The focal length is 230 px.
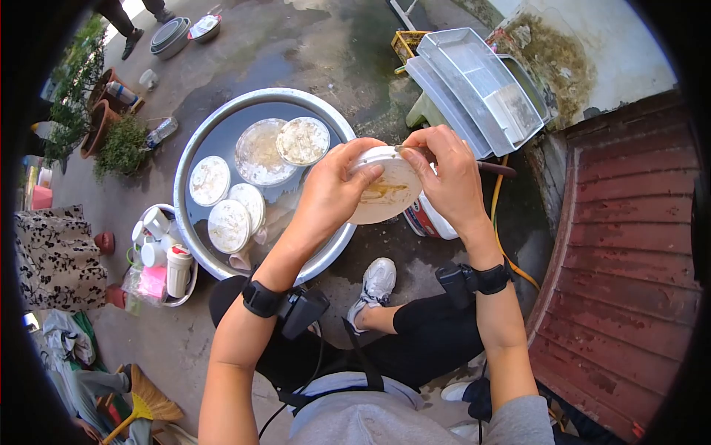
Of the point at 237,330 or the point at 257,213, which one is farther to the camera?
the point at 257,213

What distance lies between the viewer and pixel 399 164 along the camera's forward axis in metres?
0.28

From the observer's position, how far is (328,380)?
1.248 feet

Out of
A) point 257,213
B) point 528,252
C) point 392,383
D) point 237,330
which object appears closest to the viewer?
point 237,330

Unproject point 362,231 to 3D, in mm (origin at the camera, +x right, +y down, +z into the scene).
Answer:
(2, 6, 709)

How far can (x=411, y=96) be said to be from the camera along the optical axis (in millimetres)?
713

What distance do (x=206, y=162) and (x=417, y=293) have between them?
30.95 inches

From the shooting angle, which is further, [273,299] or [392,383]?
[392,383]

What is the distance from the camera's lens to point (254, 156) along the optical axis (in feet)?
1.80

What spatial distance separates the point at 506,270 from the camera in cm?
23.7

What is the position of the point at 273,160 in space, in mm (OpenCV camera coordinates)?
(-239, -188, 568)

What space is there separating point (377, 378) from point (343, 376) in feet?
0.23

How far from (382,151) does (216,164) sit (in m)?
0.52

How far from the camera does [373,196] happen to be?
1.029 ft

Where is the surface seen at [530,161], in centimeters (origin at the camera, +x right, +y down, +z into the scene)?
(73.9, -29.8, 76.3)

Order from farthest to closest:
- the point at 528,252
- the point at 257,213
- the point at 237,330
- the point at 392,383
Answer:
the point at 528,252 → the point at 257,213 → the point at 392,383 → the point at 237,330

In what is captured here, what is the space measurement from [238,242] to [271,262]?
41.9cm

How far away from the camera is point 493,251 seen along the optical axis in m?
0.24

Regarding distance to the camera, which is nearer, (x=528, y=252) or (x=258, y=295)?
(x=258, y=295)

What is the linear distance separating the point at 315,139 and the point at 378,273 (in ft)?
1.39

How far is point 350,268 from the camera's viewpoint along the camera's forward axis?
70.9 cm

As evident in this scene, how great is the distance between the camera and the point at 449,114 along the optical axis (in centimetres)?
42.2

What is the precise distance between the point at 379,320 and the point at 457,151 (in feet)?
1.40
